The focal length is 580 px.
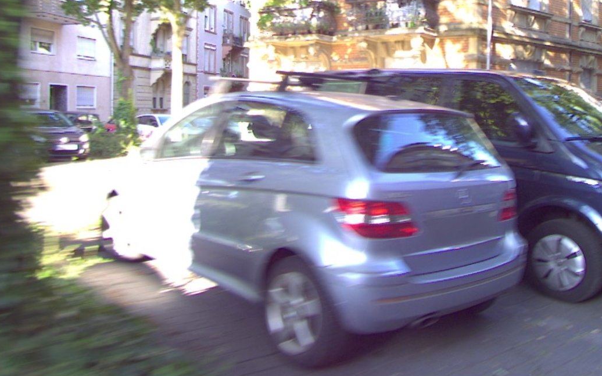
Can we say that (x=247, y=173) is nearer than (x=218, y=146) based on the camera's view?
Yes

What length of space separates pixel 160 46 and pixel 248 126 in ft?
135

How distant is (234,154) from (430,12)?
13720 millimetres

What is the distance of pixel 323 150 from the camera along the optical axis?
3.41m

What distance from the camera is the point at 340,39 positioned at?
1817 cm

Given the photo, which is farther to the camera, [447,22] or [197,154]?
[447,22]

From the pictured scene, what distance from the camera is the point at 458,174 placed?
3.48m

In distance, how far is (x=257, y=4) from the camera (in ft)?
60.3

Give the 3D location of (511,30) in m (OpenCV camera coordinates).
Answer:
(6.22, -4.44, 16.39)

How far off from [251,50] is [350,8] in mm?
4781

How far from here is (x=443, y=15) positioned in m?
16.2

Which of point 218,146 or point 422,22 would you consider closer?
point 218,146

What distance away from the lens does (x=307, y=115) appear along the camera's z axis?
3.69m

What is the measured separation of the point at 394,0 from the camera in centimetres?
1704

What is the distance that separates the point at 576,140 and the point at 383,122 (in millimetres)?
2319

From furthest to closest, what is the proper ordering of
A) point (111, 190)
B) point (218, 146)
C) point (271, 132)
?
1. point (111, 190)
2. point (218, 146)
3. point (271, 132)

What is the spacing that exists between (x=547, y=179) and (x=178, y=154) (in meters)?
3.15

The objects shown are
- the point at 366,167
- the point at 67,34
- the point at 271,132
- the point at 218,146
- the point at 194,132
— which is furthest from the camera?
the point at 67,34

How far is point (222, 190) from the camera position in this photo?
407 cm

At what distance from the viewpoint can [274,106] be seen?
4.02m

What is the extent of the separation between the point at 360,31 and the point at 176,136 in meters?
12.7

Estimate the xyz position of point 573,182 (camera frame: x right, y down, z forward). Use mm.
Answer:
(2242, -44, 4676)

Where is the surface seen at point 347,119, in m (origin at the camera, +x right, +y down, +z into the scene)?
(0.28, -0.39, 3.41)
